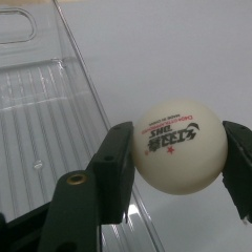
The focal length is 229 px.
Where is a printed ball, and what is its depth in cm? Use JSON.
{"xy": [177, 146], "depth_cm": 7.2}
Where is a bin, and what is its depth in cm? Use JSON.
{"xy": [12, 136], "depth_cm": 19.5}
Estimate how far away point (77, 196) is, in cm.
6.1
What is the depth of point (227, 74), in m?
0.29
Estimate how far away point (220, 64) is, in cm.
30.3
